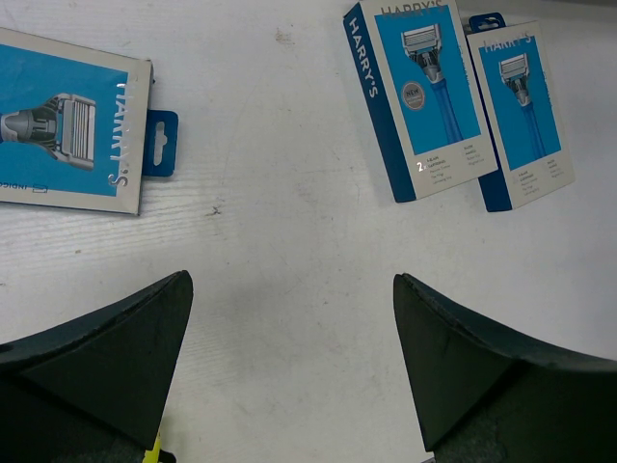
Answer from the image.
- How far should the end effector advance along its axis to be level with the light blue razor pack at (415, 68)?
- 0.271m ahead.
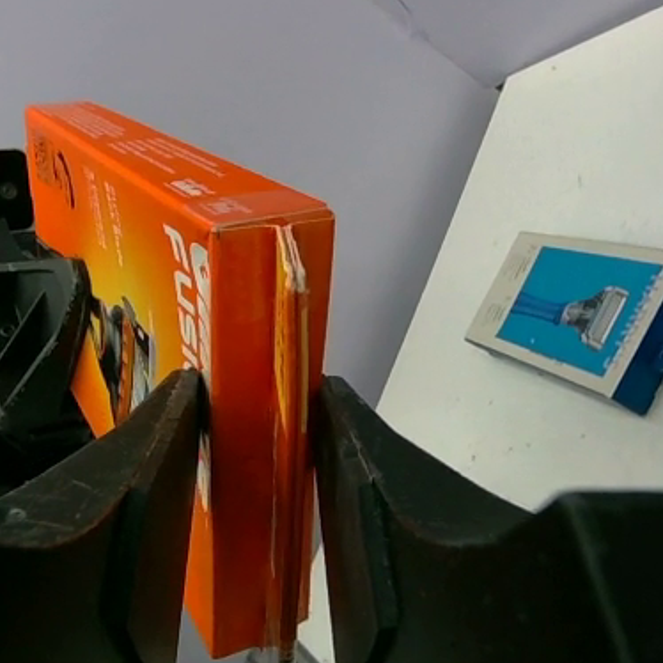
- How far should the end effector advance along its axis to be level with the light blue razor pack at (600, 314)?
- 0.234m ahead.
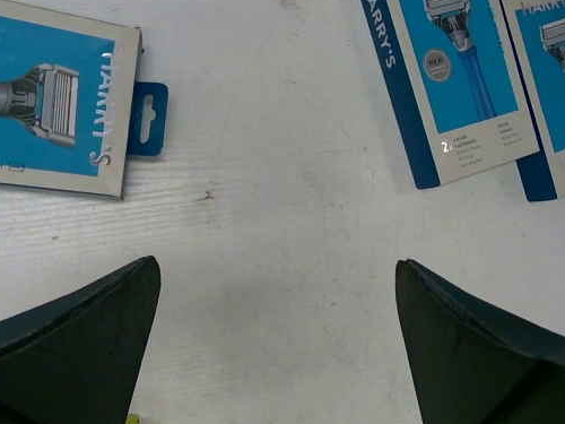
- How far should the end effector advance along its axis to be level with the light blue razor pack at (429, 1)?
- 0.287m ahead.
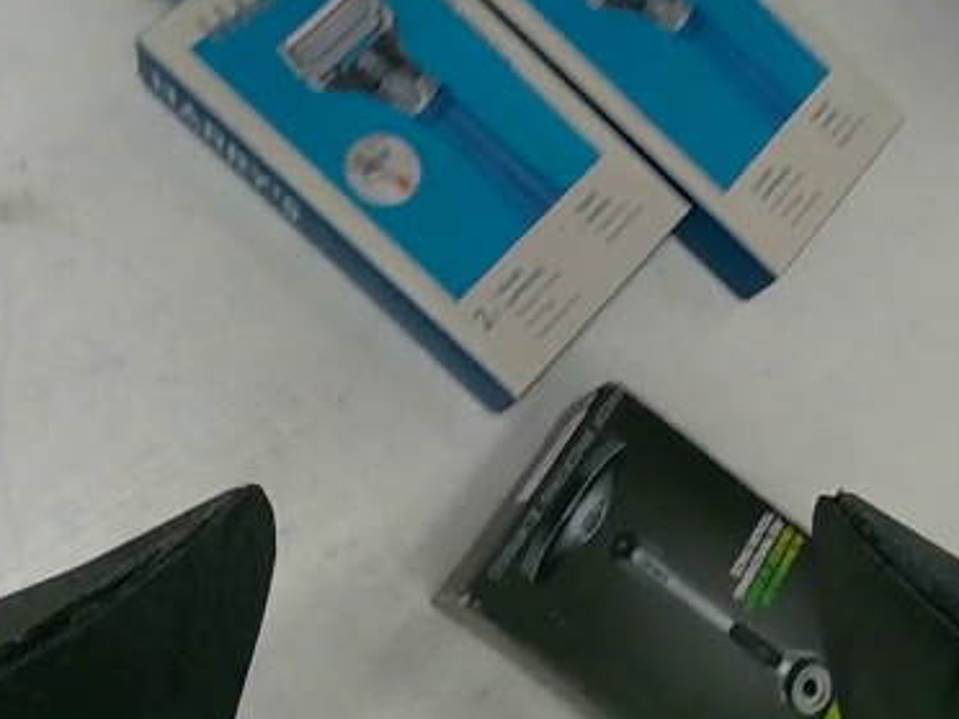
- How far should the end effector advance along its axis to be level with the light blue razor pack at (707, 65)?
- 0.304m ahead.
